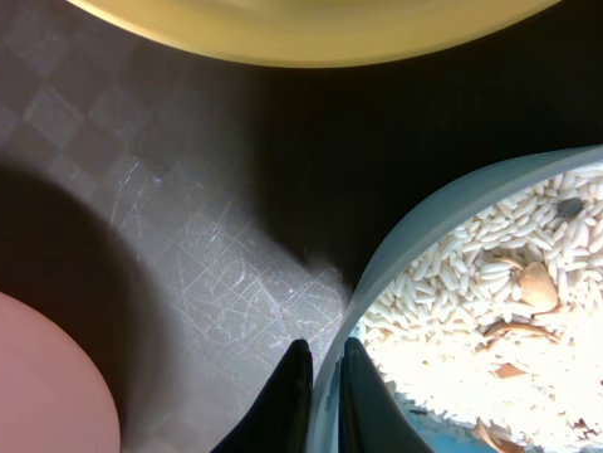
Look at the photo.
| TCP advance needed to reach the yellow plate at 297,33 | 0.026 m. |
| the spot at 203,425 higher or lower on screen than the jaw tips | Lower. |
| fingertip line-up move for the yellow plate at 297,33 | Left: 0.005 m; up: 0.072 m. |
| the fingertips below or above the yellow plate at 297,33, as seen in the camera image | Below. |
